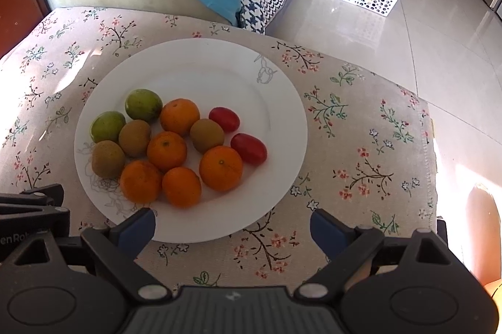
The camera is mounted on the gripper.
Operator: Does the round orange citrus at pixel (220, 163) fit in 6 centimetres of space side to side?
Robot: Yes.
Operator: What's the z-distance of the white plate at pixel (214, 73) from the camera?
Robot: 262 millimetres.
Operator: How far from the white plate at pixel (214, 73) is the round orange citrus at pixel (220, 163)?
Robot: 111 millimetres.
